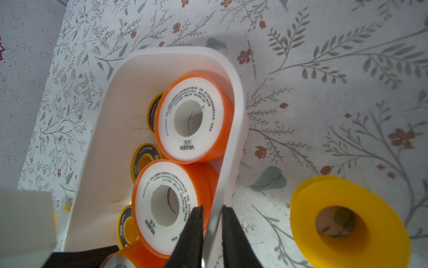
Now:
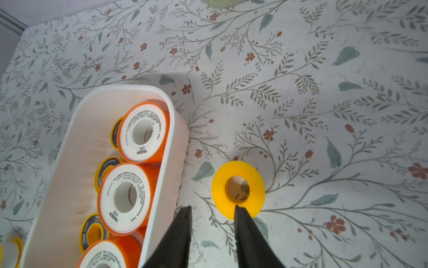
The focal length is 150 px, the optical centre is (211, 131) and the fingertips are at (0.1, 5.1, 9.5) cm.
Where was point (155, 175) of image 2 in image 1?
[204, 182]
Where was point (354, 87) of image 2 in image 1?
out of view
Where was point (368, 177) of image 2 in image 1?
out of view
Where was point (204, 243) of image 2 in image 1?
out of view
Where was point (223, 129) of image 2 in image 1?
[304, 119]
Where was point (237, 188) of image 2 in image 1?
[327, 218]
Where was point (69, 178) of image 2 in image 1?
[104, 164]
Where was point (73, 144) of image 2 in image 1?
[106, 125]
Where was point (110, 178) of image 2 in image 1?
[146, 176]
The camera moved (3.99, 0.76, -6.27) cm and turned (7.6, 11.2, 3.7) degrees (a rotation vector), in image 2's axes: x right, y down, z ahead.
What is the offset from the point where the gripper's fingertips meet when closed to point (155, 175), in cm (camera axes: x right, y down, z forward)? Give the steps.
In image 1: (204, 182)
Lens distortion: small
Without the rotation = (204, 182) rotated by (-7.6, -11.2, -3.7) degrees = (177, 209)
Parallax in y = 209 − 175 = 34 px
Pixels from centre = 209 − 131 = 78 px
Depth = (focal length × move down − pixels from centre × move ahead) / parallax = (150 × 0.76 − 78 × (-6.27)) / 34 = (114 − (-489.06)) / 34 = 603.06 / 34 = 17.7 cm
Right of the camera ≈ -6.7 cm
Down from the camera ≈ 4.9 cm
Offset = (right, down, depth) − fingertips = (-6.7, 4.9, 17.7) − (0.1, 5.1, 9.5) = (-6.8, -0.2, 8.2) cm
Between the fingers? no
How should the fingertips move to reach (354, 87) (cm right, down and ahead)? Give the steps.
In image 1: out of view, so can't triangulate
Depth by eye ≈ 17.8 cm
Right of the camera ≈ 17.0 cm
Down from the camera ≈ -4.8 cm
Offset = (right, down, depth) − fingertips = (17.0, -4.8, 17.8) − (0.1, 5.1, 9.5) = (16.9, -9.9, 8.3) cm
Between the fingers? no
